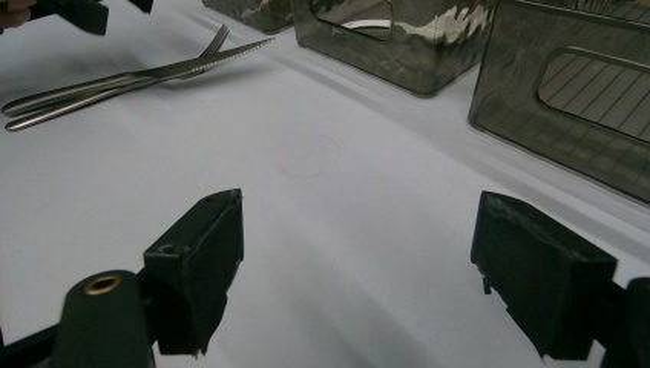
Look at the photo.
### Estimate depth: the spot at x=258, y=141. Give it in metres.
0.222 m

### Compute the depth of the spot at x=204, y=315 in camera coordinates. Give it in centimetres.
7.3 cm

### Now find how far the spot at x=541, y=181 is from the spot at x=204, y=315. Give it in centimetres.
17.6 cm

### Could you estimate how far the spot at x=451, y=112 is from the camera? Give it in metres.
0.221 m

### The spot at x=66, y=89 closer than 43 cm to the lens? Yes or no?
yes

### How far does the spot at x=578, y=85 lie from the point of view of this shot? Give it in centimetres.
22.4 cm

